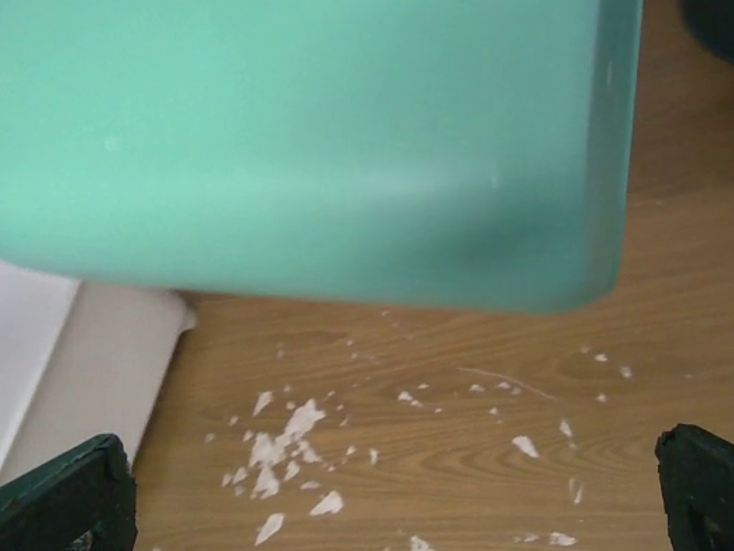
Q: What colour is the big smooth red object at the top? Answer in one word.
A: Green
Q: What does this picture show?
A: A smooth green object is close to the camera above a brown wood-grain surface scattered with pale flakes, with a white object at the left and dark gripper tips at the lower corners.
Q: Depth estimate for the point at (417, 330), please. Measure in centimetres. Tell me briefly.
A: Depth: 51.5 centimeters.
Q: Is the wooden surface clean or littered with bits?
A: Littered with bits
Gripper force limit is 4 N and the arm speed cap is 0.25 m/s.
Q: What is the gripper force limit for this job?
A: The gripper force limit is 4 N.
